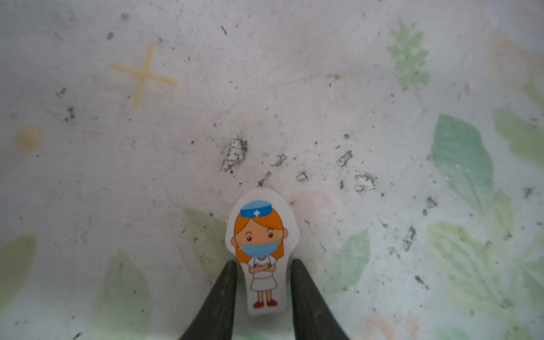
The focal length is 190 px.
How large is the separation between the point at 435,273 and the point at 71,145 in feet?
0.650

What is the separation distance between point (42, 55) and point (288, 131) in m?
0.129

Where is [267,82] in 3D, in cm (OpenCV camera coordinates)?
(0.1, -3.9, 10.0)

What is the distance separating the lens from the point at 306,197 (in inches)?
3.92

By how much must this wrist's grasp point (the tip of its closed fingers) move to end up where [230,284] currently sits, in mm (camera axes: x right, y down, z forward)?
(-13, -5, -16)

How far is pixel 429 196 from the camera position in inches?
4.01

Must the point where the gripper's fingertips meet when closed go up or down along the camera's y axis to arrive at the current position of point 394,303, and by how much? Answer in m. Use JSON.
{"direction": "down", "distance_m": 0.018}

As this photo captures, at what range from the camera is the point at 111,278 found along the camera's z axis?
0.096 meters

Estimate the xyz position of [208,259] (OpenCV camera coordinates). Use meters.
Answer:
(-0.029, 0.045, 0.098)

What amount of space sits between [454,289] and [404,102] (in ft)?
0.319

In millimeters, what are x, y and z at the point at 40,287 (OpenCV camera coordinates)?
(-111, 57, 94)

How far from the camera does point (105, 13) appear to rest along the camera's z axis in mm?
97

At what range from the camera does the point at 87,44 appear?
0.097 metres

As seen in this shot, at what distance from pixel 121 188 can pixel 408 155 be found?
0.150m

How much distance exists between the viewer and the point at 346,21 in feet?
0.333

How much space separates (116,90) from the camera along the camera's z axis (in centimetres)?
9.7

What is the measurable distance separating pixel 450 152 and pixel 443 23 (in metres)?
0.066

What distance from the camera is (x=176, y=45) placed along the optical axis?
9.8cm

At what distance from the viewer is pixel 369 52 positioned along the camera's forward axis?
102 mm

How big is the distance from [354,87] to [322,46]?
27 mm

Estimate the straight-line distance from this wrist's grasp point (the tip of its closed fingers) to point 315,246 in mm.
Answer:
29

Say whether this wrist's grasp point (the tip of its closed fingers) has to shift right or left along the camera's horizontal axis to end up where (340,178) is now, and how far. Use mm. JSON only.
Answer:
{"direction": "right", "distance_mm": 40}
